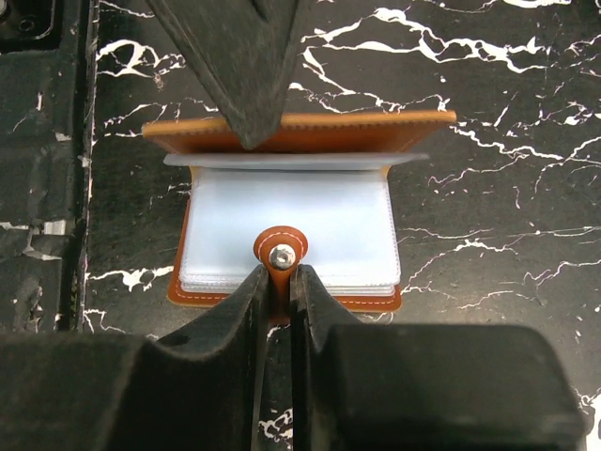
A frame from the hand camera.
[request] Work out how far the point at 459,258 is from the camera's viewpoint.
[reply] 0.193 metres
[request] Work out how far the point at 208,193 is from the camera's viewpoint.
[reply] 0.155 metres
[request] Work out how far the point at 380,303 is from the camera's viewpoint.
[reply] 0.154 metres
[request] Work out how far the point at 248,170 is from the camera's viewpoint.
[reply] 0.157 metres
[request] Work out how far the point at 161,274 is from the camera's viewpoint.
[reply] 0.182 metres
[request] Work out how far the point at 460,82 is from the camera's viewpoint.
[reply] 0.227 metres
